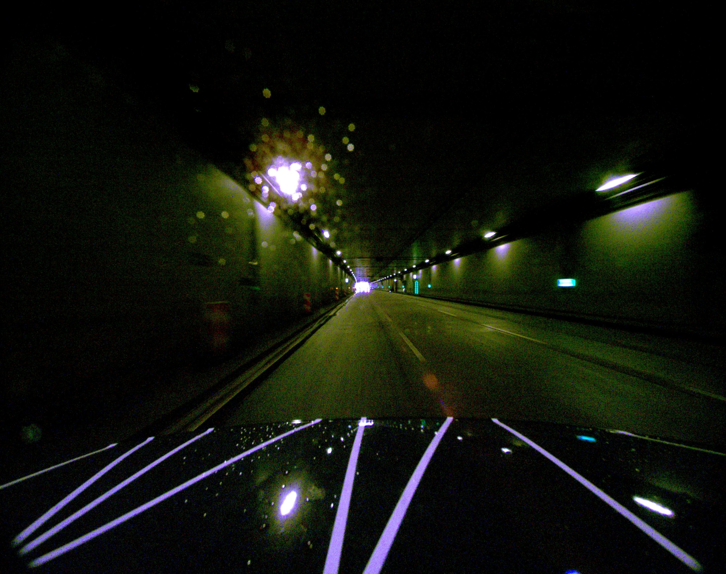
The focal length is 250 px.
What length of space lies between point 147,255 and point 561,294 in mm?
15098

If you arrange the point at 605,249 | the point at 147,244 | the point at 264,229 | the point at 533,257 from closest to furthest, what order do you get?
the point at 147,244
the point at 264,229
the point at 605,249
the point at 533,257

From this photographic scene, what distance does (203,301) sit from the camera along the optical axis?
518 cm

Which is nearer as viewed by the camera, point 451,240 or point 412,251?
point 451,240

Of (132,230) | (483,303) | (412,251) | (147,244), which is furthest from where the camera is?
(412,251)

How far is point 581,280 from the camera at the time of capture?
1094cm

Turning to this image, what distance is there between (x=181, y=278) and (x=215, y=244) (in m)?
1.31

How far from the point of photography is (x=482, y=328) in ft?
28.5

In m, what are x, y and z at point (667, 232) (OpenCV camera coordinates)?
(9.24, -1.73, 7.78)

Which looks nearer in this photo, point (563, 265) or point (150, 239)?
point (150, 239)

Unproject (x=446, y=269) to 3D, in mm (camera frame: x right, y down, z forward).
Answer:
(9405, -2307, 29110)

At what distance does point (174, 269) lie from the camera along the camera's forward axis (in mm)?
4411

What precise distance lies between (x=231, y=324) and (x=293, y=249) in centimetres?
619

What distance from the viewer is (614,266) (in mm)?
9448

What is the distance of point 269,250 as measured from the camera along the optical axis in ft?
28.7

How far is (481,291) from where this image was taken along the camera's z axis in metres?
20.3

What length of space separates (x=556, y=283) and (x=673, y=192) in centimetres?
547

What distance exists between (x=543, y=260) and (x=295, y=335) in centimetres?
1285

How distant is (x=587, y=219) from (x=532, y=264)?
3921 mm

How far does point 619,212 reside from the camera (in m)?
9.20

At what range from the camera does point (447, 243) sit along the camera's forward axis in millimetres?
22917

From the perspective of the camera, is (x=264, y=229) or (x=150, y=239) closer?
(x=150, y=239)

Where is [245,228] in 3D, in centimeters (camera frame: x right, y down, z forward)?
(-326, -169, 700)
